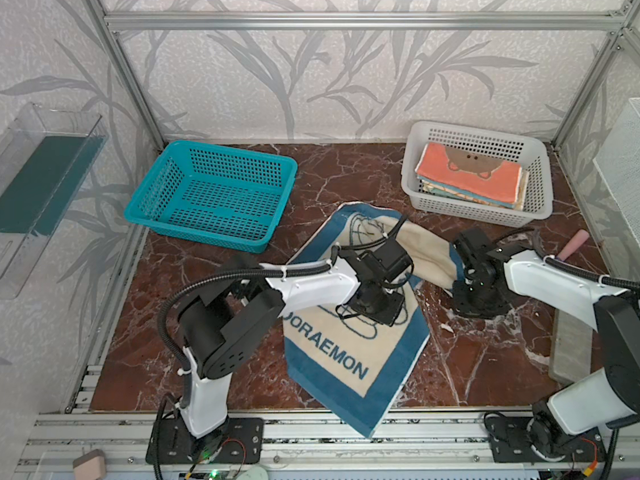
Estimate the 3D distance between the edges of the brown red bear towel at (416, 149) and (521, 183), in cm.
28.0
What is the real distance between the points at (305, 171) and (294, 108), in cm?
18.5
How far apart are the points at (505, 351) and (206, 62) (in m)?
0.978
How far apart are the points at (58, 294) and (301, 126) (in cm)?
72.4
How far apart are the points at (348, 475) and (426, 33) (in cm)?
94.4
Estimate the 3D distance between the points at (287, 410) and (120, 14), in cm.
93.4
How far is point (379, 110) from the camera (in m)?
1.212
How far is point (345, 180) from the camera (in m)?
1.164
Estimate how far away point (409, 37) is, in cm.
103.8
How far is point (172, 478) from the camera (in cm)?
72.4
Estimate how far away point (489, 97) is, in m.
1.180
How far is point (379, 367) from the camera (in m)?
0.840
